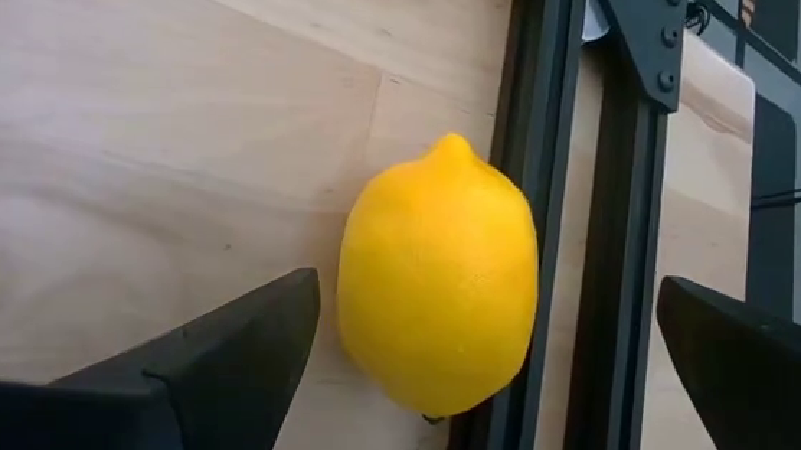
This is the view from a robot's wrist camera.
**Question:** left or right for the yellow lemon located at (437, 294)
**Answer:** left

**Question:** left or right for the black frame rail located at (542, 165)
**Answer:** right

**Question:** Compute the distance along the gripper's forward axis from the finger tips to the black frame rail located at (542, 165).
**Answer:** roughly 0.070 meters

